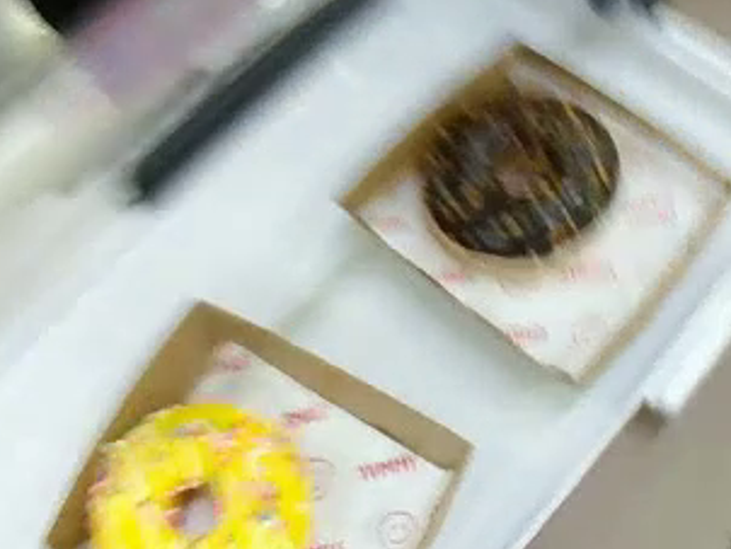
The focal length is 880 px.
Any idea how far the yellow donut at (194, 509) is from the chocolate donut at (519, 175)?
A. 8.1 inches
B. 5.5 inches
A. 8.1 inches
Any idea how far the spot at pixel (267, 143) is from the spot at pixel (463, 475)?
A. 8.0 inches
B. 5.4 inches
A. 8.0 inches
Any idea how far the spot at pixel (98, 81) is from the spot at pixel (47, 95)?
0.8 inches
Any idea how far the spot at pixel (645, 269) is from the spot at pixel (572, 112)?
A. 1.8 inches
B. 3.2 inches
B. 3.2 inches
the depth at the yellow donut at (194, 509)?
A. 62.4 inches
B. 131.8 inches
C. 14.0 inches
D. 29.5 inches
C. 14.0 inches
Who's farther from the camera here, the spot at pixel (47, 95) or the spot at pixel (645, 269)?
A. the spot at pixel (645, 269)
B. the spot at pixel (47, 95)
A. the spot at pixel (645, 269)
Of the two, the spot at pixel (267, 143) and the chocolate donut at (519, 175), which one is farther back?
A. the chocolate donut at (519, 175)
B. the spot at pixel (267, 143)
B. the spot at pixel (267, 143)
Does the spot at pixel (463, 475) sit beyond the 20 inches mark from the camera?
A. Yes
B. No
B. No
